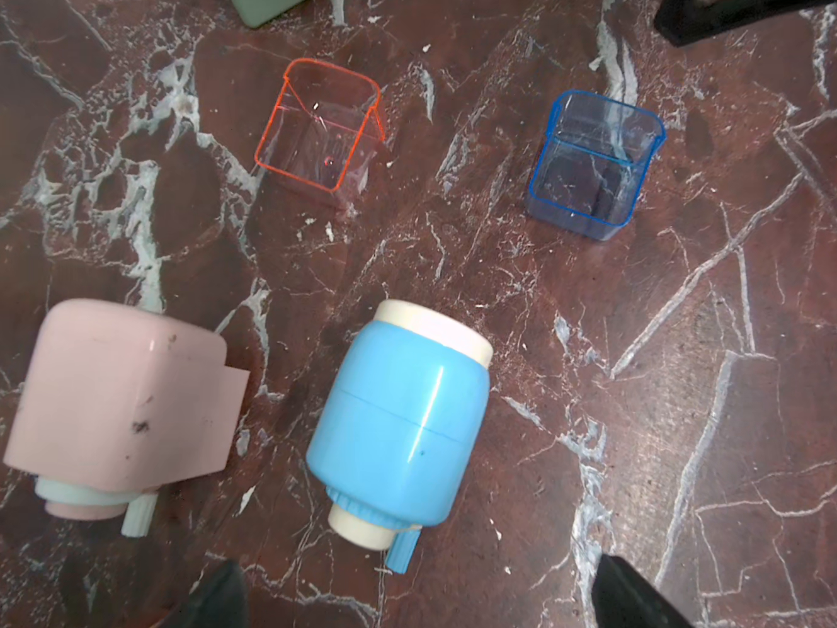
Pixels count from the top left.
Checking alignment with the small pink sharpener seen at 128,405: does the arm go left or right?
Left, no doubt.

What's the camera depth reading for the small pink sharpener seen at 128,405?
The camera is 15.7 cm from the small pink sharpener seen at 128,405.

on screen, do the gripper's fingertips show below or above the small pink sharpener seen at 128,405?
In the 2D image, the gripper's fingertips are below the small pink sharpener seen at 128,405.

